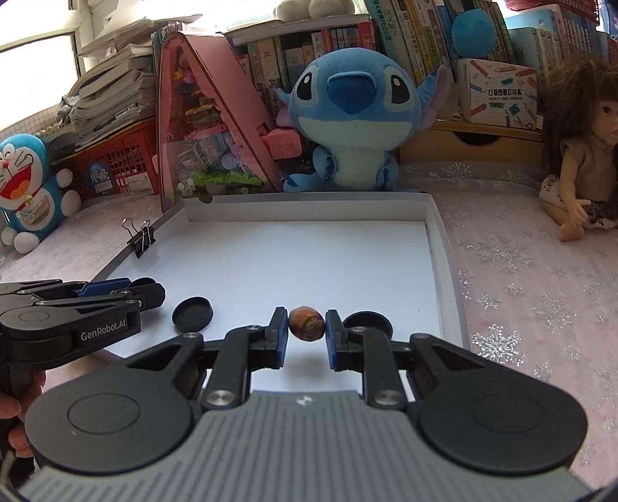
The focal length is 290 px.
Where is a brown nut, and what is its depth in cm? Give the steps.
Pixel: (306, 323)
Edges: (306, 306), (306, 341)
Span in pixels = 341 − 306 = 35 px
Real span ≈ 1.6 cm
Distance from the camera = focal length × real span ÷ span in pixels = 290 × 1.6 ÷ 35 = 13.3 cm
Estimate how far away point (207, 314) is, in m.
0.21
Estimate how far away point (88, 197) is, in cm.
51.1
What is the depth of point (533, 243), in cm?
23.1
